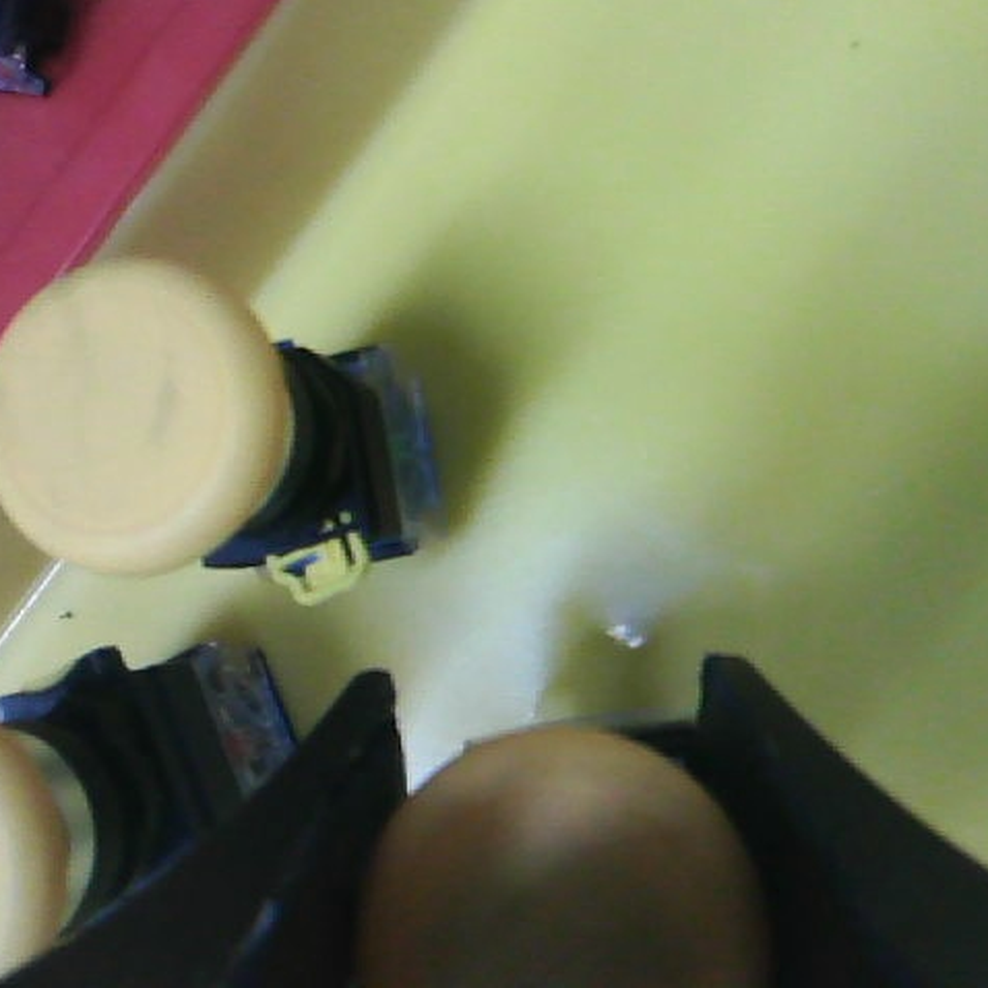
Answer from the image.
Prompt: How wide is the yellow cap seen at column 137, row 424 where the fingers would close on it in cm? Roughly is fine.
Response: 4

